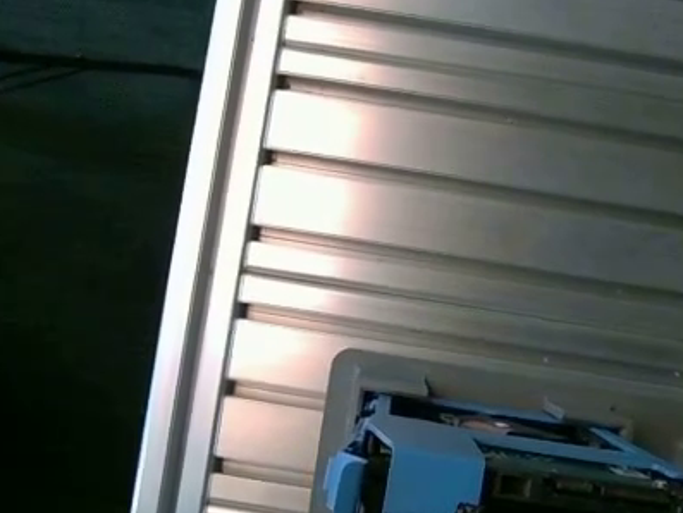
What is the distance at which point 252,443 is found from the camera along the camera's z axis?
0.345 metres

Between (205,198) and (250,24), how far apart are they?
0.312 feet

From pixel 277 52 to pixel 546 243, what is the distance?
0.169m

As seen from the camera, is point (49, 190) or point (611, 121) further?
point (49, 190)

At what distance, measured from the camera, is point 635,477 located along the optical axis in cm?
20.1

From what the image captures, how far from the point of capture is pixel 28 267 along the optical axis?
3.898 feet

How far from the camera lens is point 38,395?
1170 millimetres

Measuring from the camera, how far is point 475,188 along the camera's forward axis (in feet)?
1.130

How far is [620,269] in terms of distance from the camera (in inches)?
13.20

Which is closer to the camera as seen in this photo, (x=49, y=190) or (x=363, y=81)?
(x=363, y=81)

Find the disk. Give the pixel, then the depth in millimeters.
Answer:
(541, 486), 185 millimeters

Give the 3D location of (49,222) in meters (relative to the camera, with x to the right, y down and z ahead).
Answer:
(-0.489, -0.055, 1.190)

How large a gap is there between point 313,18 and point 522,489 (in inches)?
10.37

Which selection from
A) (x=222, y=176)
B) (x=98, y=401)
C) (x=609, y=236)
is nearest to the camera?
(x=609, y=236)

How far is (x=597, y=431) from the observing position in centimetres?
28.7

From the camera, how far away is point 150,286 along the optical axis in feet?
3.804

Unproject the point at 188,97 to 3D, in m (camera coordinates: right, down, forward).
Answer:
(-0.253, -0.265, 1.172)

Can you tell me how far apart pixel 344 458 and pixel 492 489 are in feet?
0.140
